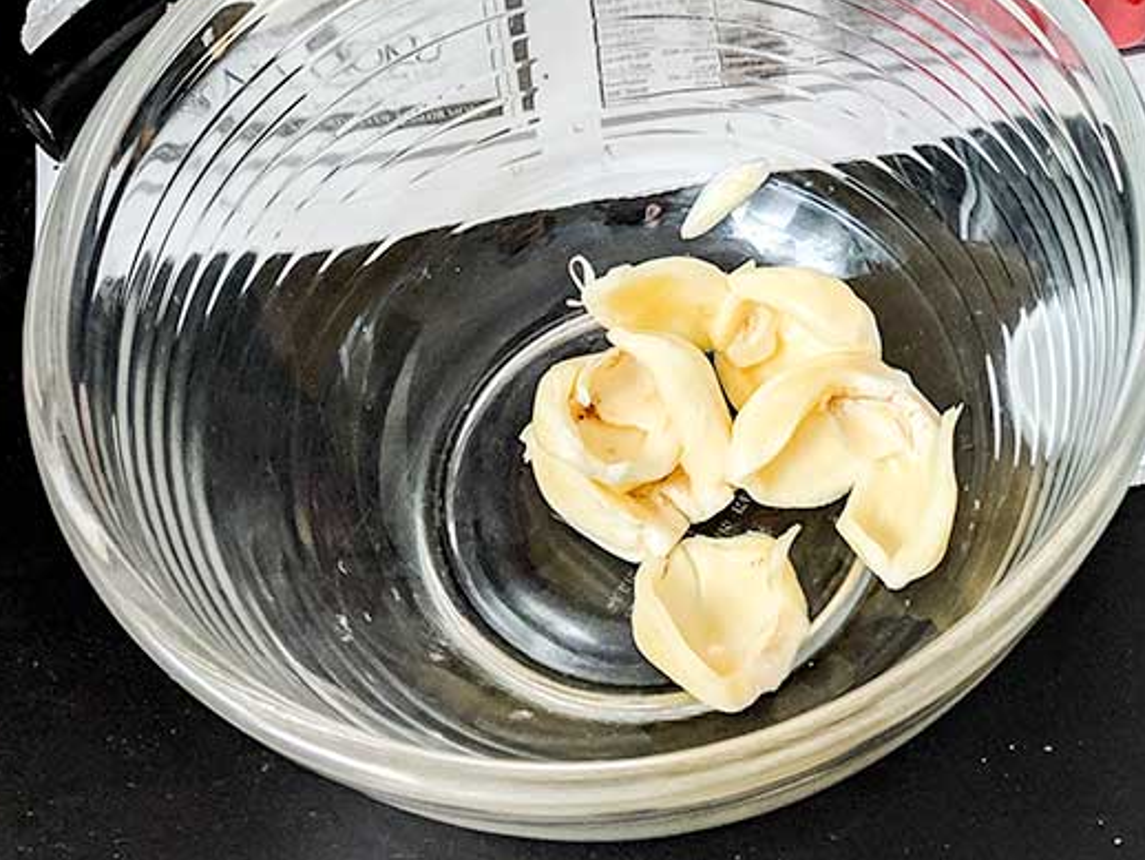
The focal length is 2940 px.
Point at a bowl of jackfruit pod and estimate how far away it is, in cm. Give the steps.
Pixel: (432, 312)
Edge pixels: (60, 516), (1139, 109)
Span in pixels = √((1139 - 60)² + (516 - 109)²) = 1153 px
True span ≈ 28.0 cm
Distance = focal length × true span / span in pixels = 2940 × 28.0 / 1153 = 71.4 cm
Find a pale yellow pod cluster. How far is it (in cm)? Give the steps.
Pixel: (697, 456)
Edge pixels: (653, 261), (803, 637)
Span in pixels = √((803 - 653)² + (637 - 261)²) = 405 px
True span ≈ 9.5 cm
Distance = focal length × true span / span in pixels = 2940 × 9.5 / 405 = 69.0 cm
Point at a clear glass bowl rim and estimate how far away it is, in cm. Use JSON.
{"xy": [750, 750], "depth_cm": 58.6}
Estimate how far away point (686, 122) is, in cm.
77.0
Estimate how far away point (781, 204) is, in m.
0.757
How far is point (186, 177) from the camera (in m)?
0.714
